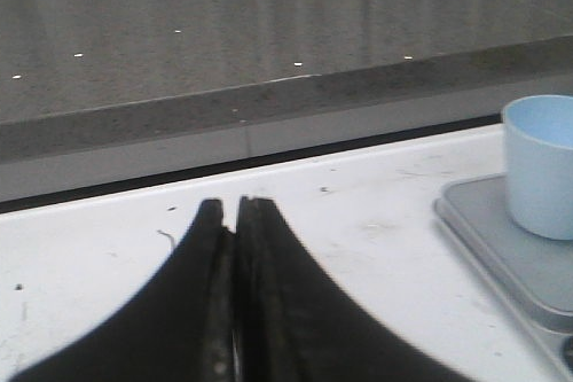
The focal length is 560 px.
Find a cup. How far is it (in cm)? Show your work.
Pixel: (554, 133)
Edges: (554, 95), (554, 238)
Size in the image = 238 - 95 = 143 px
True size ~ 10.1 cm
Distance = focal length * true size / size in the image = 560 * 10.1 / 143 = 39.6 cm
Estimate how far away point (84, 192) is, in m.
0.574
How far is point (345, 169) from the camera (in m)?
0.569
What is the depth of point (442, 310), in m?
0.395
